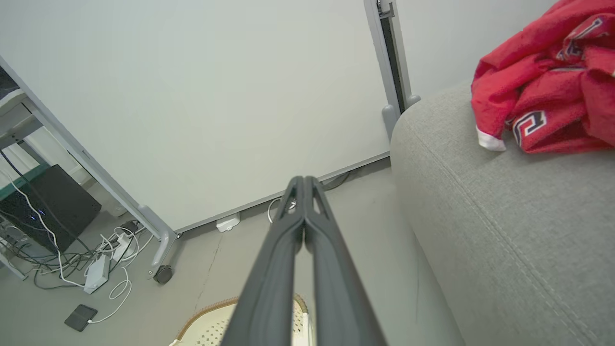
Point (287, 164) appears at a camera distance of 82.4 cm.
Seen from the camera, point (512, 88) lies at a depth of 22.4 cm.
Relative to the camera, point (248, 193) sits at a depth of 88.8 cm.
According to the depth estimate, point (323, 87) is 68.9 cm from the camera.
